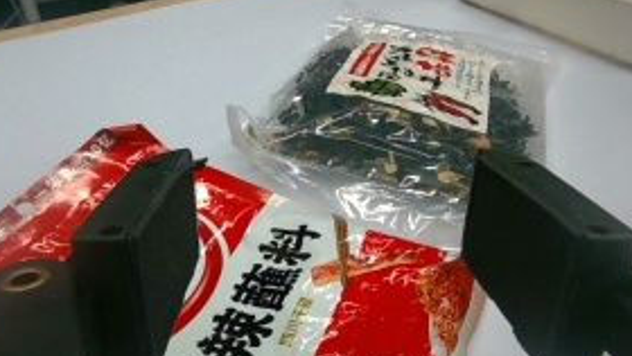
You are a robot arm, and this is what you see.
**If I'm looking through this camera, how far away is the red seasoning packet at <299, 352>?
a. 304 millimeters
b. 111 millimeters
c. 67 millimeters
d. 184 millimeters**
d. 184 millimeters

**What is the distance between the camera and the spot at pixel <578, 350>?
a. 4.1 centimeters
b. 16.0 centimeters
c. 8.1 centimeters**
c. 8.1 centimeters

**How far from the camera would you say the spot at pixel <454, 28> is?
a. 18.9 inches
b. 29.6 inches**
a. 18.9 inches

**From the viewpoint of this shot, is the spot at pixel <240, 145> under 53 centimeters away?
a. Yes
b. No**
a. Yes

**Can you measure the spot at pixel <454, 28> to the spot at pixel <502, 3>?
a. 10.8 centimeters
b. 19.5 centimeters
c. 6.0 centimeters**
c. 6.0 centimeters

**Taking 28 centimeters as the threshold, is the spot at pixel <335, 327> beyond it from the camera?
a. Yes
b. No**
b. No

